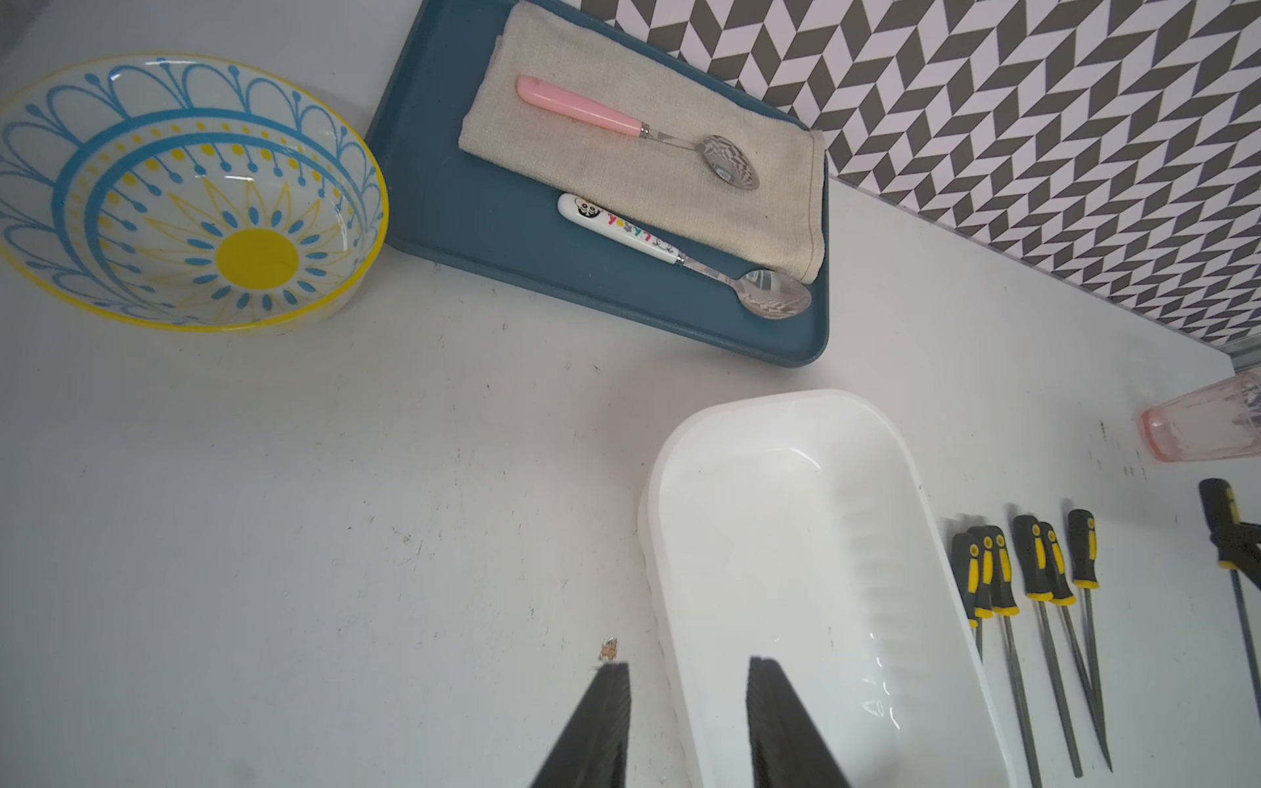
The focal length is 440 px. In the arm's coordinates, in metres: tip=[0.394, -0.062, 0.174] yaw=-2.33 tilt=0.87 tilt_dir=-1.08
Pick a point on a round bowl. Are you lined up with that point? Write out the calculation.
Round bowl: pixel (191, 197)
Going straight down, the gripper lands at: (552, 616)
Offset right in the picture ≈ -0.201 m
Offset up in the picture ≈ 0.193 m
Picture right, in the arm's axes = (cos(yaw), sin(yaw)) = (cos(-2.33), sin(-2.33)) = (-0.688, -0.725)
Picture up, in the arm's axes = (-sin(yaw), cos(yaw)) = (0.725, -0.688)
Move = offset right × picture right + offset up × picture up = -0.201 × (-0.688, -0.725) + 0.193 × (0.725, -0.688) = (0.278, 0.013) m
Target = tip + move = (0.394, -0.062) + (0.278, 0.013) = (0.672, -0.049) m
Distance to move = √(0.278² + 0.013²) = 0.278 m
Lined up (within 0.02 m)? 0.278 ≥ 0.02, so no
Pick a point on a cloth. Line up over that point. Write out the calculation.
Cloth: pixel (737, 218)
Going straight down, the gripper lands at: (552, 616)
Offset right in the picture ≈ 0.119 m
Offset up in the picture ≈ 0.266 m
Picture right, in the arm's axes = (cos(yaw), sin(yaw)) = (cos(-2.33), sin(-2.33)) = (-0.688, -0.725)
Picture up, in the arm's axes = (-sin(yaw), cos(yaw)) = (0.725, -0.688)
Move = offset right × picture right + offset up × picture up = 0.119 × (-0.688, -0.725) + 0.266 × (0.725, -0.688) = (0.111, -0.269) m
Target = tip + move = (0.394, -0.062) + (0.111, -0.269) = (0.505, -0.331) m
Distance to move = √(0.111² + (-0.269)²) = 0.291 m
Lined up already (within 0.02 m)? 0.291 ≥ 0.02, so no
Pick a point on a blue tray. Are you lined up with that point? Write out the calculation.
Blue tray: pixel (478, 225)
Going straight down, the gripper lands at: (552, 616)
Offset right in the picture ≈ -0.065 m
Offset up in the picture ≈ 0.221 m
Picture right, in the arm's axes = (cos(yaw), sin(yaw)) = (cos(-2.33), sin(-2.33)) = (-0.688, -0.725)
Picture up, in the arm's axes = (-sin(yaw), cos(yaw)) = (0.725, -0.688)
Move = offset right × picture right + offset up × picture up = -0.065 × (-0.688, -0.725) + 0.221 × (0.725, -0.688) = (0.205, -0.105) m
Target = tip + move = (0.394, -0.062) + (0.205, -0.105) = (0.599, -0.167) m
Distance to move = √(0.205² + (-0.105)²) = 0.230 m
Lined up (within 0.02 m)? 0.230 ≥ 0.02, so no
